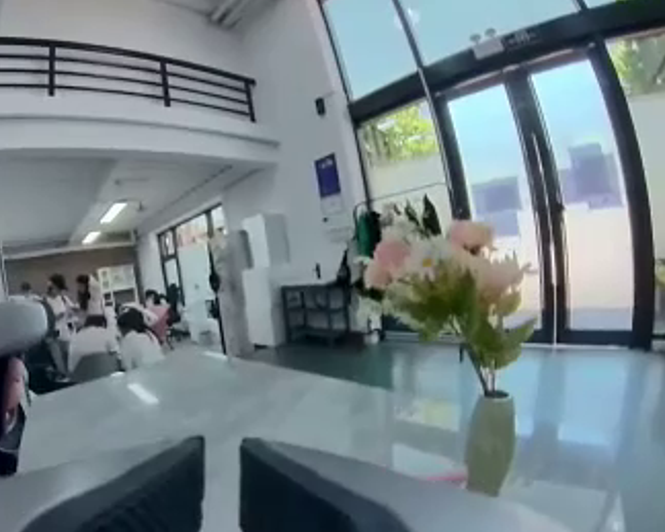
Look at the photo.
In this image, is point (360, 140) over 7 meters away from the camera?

nope

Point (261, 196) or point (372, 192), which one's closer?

point (372, 192)

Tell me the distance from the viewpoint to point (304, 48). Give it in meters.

approximately 3.36 meters

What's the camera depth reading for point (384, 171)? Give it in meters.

approximately 3.40 meters

